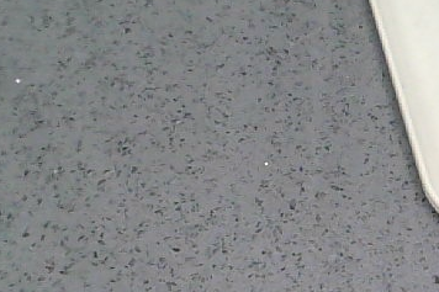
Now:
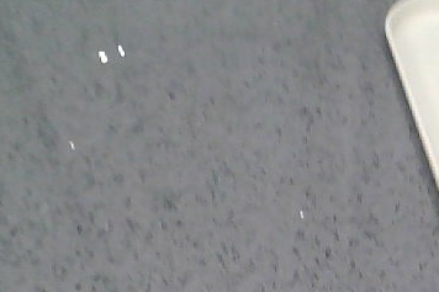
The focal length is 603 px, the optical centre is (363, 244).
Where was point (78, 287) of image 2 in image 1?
[25, 235]
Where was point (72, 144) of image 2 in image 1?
[17, 80]
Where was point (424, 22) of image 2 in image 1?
out of view
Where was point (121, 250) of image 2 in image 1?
[72, 197]
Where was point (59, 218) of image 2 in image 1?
[5, 160]
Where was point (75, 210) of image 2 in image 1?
[22, 151]
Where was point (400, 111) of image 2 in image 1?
[372, 55]
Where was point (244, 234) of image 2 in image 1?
[204, 183]
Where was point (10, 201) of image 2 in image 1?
out of view
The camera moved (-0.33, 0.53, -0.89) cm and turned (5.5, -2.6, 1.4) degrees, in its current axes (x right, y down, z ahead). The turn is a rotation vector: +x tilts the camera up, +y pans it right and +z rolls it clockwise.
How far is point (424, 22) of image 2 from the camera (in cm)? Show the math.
In image 1: out of view, so can't triangulate
Estimated depth ≈ 40.3 cm
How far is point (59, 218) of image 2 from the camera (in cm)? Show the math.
In image 1: (5, 160)
Lens distortion: small
With the camera's turn undone = (5, 160) rotated by (-5.5, 2.6, -1.4) degrees = (43, 228)
Shift in x = 43 − 59 = -16 px
Pixels from centre = 43 − 363 = -320 px
Depth = (focal length × move right − pixels from centre × move ahead) ÷ shift = (603 × (-0.33) − (-320) × (-0.89)) ÷ (-16) = (-198.99 − 284.8) ÷ (-16) = -483.79 ÷ (-16) = 30.2 cm
